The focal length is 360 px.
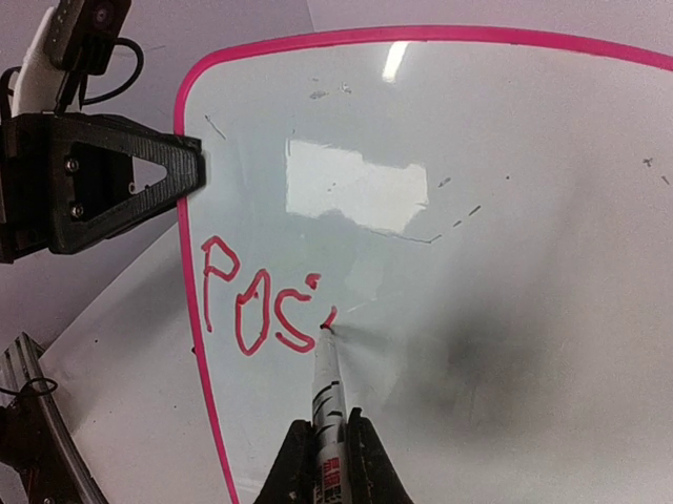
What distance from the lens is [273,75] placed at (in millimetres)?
126

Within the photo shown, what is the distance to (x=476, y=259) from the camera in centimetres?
11.9

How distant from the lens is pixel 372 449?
0.242 feet

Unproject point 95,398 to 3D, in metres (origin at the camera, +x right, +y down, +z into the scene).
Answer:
(-0.280, 0.176, 0.349)

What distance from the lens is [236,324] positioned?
0.160 metres

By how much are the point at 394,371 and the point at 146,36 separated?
54.4 centimetres

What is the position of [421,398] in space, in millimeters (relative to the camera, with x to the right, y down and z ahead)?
(38, 61, 139)

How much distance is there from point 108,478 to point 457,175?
0.409m

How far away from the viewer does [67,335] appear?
0.431 m

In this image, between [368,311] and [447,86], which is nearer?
[447,86]

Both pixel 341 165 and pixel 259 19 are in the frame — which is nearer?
pixel 341 165

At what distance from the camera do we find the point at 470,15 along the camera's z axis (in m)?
0.443

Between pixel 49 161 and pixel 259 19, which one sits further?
pixel 259 19

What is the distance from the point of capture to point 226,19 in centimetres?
50.3

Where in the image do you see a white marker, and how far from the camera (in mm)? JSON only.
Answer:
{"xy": [328, 391], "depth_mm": 100}

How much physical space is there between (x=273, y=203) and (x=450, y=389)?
0.102 metres

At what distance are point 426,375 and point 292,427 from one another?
70 millimetres

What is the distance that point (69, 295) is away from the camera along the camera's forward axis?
45.7 cm
